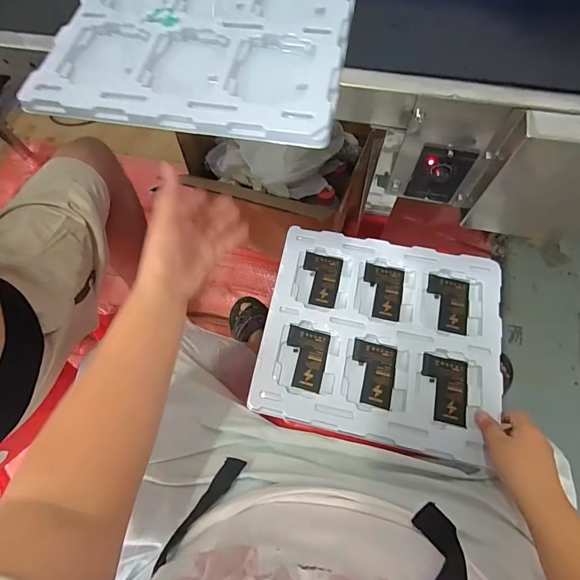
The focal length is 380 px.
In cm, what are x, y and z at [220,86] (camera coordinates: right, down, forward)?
(-6.9, -20.3, 35.5)

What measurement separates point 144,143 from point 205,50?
3.605 ft

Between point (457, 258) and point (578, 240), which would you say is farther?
point (578, 240)

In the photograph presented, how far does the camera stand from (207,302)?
1.068 m

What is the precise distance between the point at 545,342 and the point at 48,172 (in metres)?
1.208

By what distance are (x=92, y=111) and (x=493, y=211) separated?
22.26 inches

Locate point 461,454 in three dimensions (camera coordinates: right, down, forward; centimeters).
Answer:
(20.7, 19.8, 49.1)

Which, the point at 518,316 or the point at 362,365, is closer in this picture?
the point at 362,365

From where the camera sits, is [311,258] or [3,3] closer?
[311,258]

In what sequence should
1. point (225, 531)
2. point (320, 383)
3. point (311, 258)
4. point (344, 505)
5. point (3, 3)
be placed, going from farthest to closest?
1. point (3, 3)
2. point (311, 258)
3. point (320, 383)
4. point (344, 505)
5. point (225, 531)

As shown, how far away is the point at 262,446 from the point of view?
46.6cm

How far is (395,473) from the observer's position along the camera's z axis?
1.590ft

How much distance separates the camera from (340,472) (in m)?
0.474

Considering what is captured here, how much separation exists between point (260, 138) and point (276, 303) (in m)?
0.265

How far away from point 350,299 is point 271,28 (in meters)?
0.359

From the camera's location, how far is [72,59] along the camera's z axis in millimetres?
372

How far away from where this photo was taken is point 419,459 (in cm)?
48.9

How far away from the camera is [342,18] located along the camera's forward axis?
377 millimetres

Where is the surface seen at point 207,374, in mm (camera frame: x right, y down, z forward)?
(-117, 117, 540)

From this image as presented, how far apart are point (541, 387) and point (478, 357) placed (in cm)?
65.1

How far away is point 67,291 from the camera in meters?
0.517

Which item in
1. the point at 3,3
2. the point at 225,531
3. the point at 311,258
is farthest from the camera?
the point at 3,3

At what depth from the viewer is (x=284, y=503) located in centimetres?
35.3
